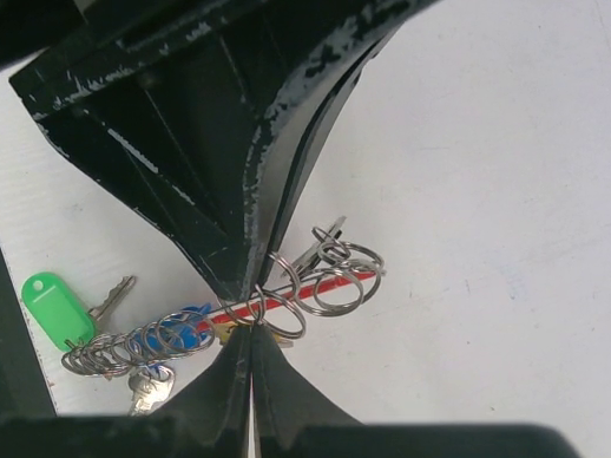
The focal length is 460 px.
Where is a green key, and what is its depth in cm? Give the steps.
Location: (53, 305)
Edge pixels: (31, 276), (82, 342)
Size in the image = √((82 - 31)² + (342 - 276)²) = 83 px
True size ≈ 4.5 cm
Depth = focal length × true size / size in the image = 460 × 4.5 / 83 = 24.9 cm
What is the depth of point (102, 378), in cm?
25.4
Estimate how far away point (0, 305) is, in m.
0.245
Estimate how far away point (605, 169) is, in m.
0.338
